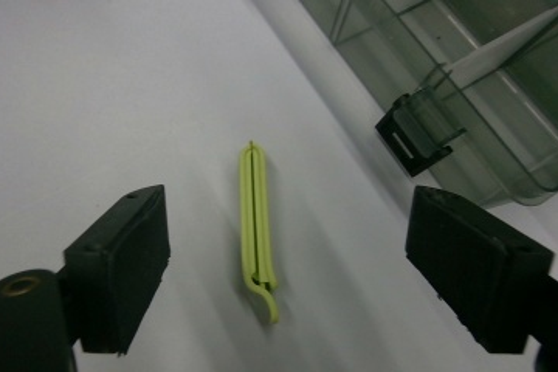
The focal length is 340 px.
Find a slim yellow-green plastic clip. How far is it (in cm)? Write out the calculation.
Pixel: (258, 222)
Edge pixels: (247, 145), (261, 296)
Size in the image = √((261 − 247)² + (296 − 145)²) = 152 px
Actual size ≈ 5.8 cm
Depth = focal length × actual size ÷ size in the image = 340 × 5.8 ÷ 152 = 13.0 cm
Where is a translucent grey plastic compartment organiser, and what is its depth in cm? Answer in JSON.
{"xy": [490, 86], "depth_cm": 15.5}
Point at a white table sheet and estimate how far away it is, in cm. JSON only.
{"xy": [48, 93], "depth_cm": 14.8}
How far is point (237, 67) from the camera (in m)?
0.155
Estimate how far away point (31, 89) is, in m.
0.149
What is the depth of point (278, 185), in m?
0.140
